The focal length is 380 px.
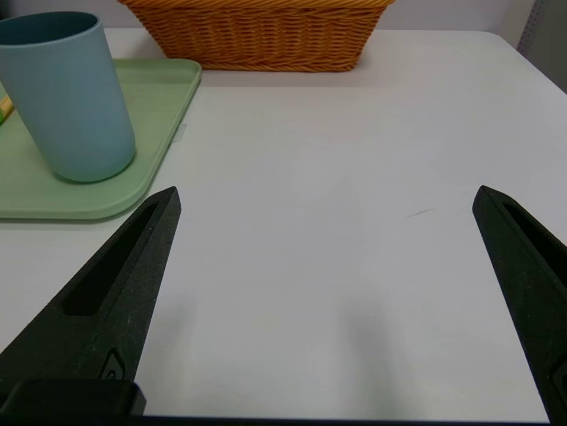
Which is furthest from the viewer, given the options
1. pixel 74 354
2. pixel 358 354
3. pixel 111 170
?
pixel 111 170

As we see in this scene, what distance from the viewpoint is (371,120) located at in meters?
0.360

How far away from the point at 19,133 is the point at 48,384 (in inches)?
14.30

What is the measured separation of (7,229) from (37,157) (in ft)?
0.274

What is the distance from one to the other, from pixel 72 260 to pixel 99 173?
76 millimetres

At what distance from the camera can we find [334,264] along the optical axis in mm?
233

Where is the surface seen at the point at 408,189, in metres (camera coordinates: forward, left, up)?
(0.284, -0.093, 0.017)

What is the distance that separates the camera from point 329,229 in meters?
0.254

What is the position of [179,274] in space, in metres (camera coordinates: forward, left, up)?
(0.229, 0.061, -0.036)

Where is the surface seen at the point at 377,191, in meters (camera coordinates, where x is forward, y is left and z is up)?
(0.283, -0.070, 0.016)

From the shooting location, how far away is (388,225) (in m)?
0.256

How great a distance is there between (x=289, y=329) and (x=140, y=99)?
0.300 metres

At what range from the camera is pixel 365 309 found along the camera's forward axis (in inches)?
8.22

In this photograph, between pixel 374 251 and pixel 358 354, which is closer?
pixel 358 354

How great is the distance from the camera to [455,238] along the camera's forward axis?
0.810 ft

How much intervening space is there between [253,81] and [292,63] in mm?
52

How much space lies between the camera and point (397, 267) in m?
0.230

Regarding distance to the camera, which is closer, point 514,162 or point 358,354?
point 358,354

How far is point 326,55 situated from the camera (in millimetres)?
429

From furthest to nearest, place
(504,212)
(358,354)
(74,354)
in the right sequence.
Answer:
(358,354) > (504,212) > (74,354)

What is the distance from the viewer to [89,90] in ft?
0.806

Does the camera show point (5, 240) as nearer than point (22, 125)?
Yes
